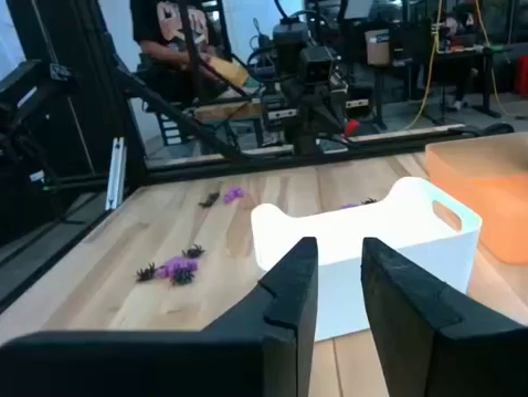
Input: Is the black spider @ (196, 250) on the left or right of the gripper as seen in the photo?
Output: left
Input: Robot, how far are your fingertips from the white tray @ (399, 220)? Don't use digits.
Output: thirteen inches
